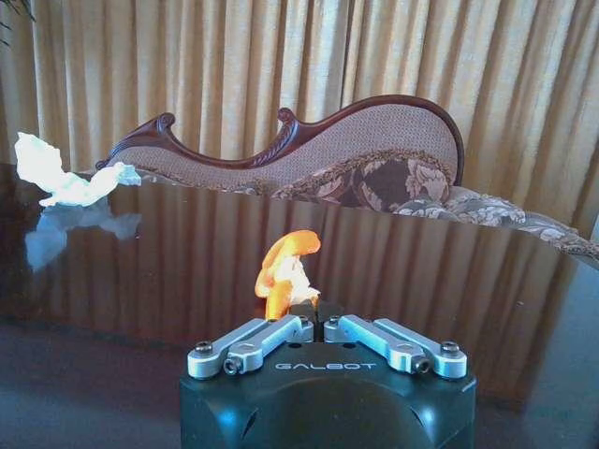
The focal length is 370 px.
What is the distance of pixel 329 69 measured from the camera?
2.050 metres

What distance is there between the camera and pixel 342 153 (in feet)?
5.259

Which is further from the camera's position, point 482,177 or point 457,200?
point 482,177

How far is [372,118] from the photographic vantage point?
1600mm

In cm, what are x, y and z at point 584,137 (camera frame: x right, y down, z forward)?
(164.4, -51.2, 207.2)

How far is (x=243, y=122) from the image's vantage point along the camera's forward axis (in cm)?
221.5

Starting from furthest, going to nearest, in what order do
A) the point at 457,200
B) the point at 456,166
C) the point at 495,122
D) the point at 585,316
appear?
the point at 495,122, the point at 456,166, the point at 457,200, the point at 585,316

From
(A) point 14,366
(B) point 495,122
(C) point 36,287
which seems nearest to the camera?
(A) point 14,366

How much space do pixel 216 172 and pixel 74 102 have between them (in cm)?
128.2

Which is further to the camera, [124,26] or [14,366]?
[124,26]

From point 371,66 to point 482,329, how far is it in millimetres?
2126

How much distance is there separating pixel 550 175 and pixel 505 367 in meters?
2.429

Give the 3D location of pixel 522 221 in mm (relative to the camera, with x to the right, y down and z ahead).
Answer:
(620, -15, 996)

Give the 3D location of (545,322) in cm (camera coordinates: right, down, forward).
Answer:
(18.2, 7.0, 26.5)

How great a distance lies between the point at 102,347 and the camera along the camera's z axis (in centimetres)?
18.4

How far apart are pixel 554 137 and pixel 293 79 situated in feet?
5.087

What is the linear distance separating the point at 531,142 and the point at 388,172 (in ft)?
3.997

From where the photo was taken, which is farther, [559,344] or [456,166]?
[456,166]

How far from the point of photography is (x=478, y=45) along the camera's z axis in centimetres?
200.1

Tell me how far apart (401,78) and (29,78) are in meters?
2.280

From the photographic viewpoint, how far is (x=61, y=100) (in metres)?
2.310

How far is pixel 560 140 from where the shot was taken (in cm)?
211.3

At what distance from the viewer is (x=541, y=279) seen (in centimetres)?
34.5
